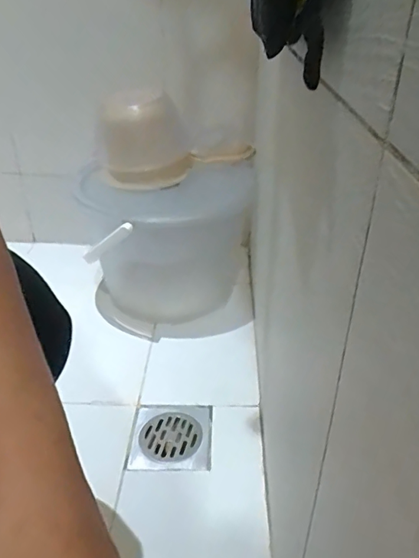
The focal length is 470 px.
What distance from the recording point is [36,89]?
91.3cm

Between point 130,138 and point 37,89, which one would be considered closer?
point 130,138

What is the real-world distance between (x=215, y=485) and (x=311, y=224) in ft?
1.289

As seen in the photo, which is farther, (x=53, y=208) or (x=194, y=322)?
(x=53, y=208)

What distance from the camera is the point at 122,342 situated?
2.596 ft

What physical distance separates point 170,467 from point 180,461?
1.5cm

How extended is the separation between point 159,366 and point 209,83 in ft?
1.592

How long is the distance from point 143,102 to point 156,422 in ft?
1.592

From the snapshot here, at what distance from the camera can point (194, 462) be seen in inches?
23.18

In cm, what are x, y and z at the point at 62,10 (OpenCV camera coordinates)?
(-29.7, -54.4, 94.7)

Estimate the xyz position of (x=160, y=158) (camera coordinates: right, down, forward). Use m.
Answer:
(-0.076, -0.189, 0.733)

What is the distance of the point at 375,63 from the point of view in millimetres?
176

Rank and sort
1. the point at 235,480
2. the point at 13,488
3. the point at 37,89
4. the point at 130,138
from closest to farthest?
the point at 13,488 → the point at 235,480 → the point at 130,138 → the point at 37,89

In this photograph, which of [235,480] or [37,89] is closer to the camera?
[235,480]

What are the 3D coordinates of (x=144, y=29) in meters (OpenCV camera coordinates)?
(-0.117, -0.448, 0.838)

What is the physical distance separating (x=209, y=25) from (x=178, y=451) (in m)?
0.643

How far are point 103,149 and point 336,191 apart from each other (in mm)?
617

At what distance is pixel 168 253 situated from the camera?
0.757 meters

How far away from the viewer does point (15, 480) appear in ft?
0.592

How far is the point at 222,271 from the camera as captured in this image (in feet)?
2.432

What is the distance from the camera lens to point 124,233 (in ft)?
2.540

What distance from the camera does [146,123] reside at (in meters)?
0.735

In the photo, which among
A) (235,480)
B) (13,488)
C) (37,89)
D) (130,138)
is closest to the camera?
(13,488)
